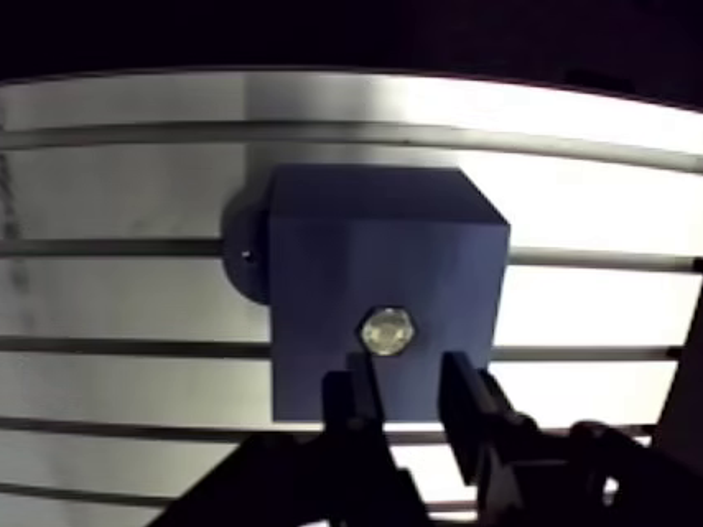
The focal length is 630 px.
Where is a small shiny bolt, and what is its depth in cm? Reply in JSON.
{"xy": [386, 331], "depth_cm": 20.0}
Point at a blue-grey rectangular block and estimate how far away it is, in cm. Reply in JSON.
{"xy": [386, 233], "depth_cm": 18.7}
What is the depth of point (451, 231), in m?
0.19
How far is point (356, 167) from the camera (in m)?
0.24
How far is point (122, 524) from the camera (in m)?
0.34
